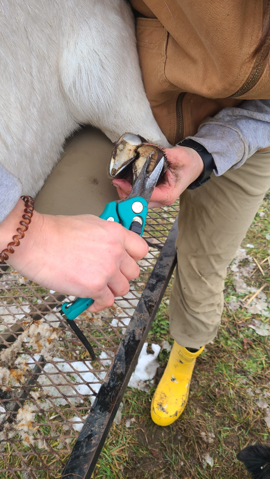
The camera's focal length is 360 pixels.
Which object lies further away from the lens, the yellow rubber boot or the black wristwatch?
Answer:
yellow rubber boot
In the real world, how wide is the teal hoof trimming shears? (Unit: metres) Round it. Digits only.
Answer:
0.05
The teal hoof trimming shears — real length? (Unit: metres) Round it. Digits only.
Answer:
0.23
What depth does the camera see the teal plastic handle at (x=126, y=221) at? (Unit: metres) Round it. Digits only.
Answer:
0.41
